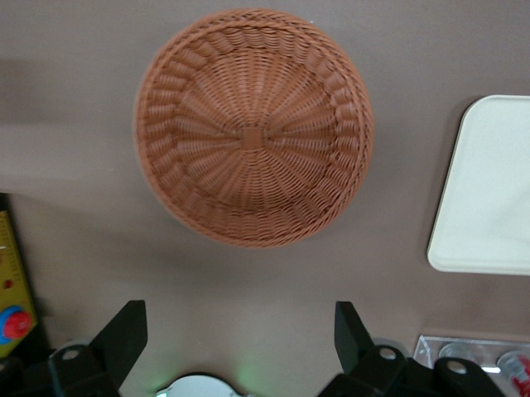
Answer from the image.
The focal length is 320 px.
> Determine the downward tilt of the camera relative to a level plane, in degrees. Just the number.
67
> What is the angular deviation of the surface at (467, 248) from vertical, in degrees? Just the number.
89
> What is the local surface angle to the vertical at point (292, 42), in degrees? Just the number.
26
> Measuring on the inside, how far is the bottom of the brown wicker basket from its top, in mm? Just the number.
50
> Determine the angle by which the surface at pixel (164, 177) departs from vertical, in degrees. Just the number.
30
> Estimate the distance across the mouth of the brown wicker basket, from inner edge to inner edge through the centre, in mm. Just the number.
275
